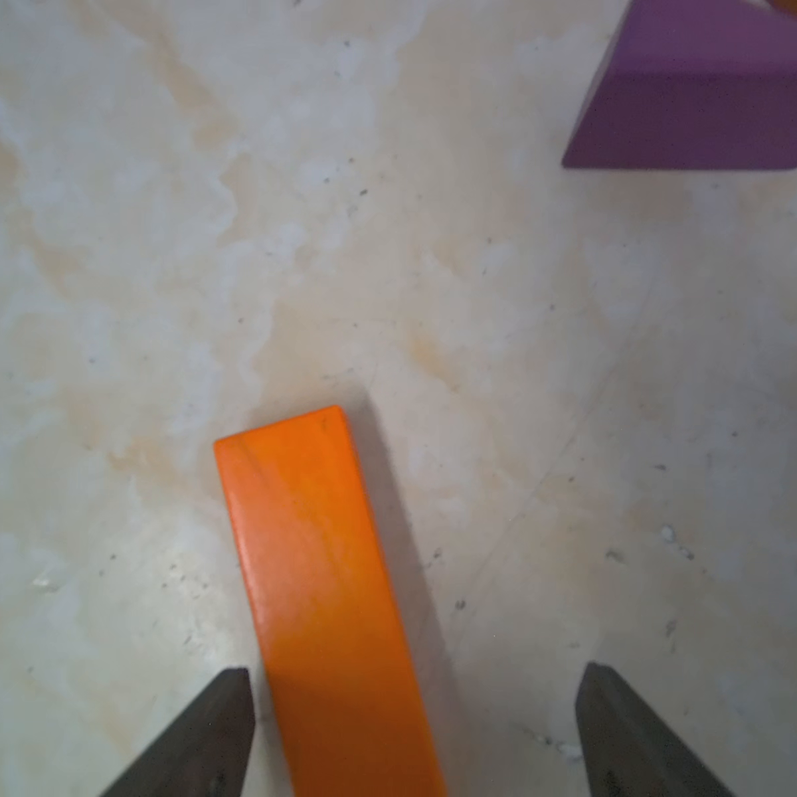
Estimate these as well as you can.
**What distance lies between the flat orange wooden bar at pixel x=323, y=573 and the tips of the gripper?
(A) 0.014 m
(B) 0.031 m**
B

